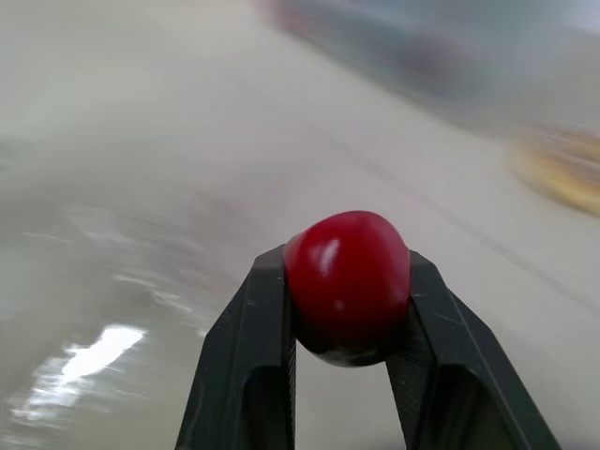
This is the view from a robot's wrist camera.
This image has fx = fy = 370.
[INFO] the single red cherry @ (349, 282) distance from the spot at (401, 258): 0.012 m
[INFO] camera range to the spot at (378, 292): 0.066 m
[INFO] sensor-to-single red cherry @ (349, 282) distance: 0.066 m
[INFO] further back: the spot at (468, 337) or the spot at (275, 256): The spot at (275, 256)
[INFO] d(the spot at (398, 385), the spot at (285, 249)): 0.037 m
